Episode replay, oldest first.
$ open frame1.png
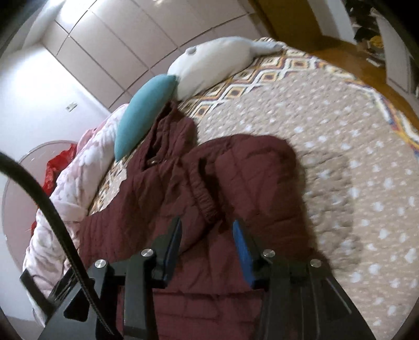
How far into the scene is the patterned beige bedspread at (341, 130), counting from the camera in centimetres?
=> 17 cm
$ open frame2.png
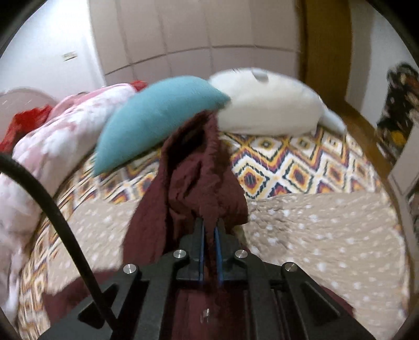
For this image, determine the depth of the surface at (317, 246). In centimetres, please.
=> 21 cm
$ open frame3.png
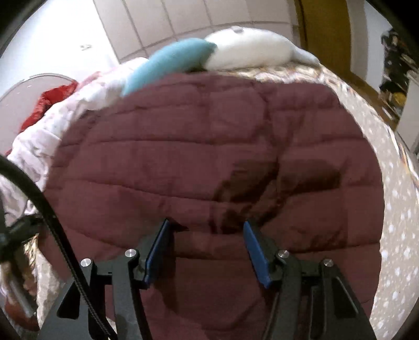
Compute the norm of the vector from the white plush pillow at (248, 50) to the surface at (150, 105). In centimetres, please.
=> 51 cm
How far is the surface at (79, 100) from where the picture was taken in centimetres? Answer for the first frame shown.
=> 136 cm
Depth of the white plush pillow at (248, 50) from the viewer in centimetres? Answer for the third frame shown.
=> 42 cm
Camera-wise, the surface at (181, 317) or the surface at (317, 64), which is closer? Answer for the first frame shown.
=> the surface at (181, 317)
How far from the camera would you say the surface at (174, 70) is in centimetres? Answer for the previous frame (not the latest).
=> 132 cm
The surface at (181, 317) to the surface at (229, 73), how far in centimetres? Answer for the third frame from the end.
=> 68 cm
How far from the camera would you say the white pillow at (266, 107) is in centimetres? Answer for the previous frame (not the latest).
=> 36 cm
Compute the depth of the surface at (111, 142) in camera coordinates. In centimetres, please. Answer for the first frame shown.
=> 77 cm
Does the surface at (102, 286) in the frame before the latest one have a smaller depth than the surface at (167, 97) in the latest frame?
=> yes
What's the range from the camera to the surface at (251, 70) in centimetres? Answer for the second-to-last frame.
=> 38 cm
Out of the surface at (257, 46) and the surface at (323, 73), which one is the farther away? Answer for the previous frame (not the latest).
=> the surface at (323, 73)
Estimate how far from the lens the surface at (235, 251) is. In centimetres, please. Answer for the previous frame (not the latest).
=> 8 cm
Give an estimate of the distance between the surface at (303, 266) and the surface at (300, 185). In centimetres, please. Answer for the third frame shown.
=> 6 cm
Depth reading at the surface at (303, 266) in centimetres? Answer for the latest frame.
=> 6 cm
